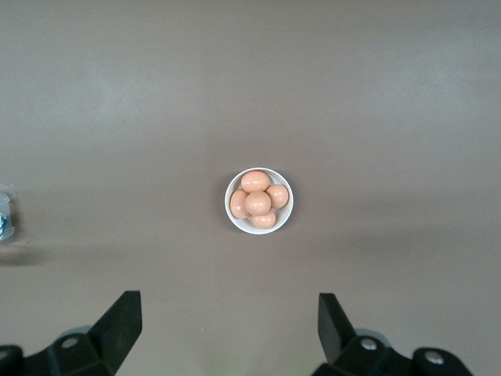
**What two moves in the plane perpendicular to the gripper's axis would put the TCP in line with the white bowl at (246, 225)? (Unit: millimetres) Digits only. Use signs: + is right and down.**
(3, 50)

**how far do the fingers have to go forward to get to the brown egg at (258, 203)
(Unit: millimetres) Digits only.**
343

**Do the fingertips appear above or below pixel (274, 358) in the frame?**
above

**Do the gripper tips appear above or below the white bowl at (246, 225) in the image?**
below

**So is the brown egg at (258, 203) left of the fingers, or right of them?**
right

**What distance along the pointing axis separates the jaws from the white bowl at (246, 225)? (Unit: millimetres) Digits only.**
381

